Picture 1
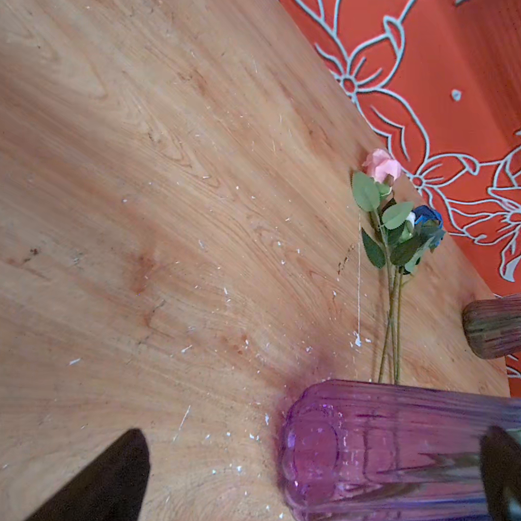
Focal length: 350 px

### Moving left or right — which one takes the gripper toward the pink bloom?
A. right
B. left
A. right

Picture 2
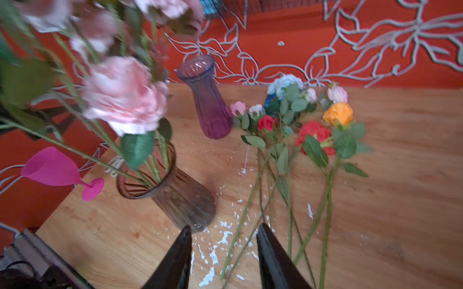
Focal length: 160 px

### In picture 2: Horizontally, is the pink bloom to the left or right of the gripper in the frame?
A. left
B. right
A. left

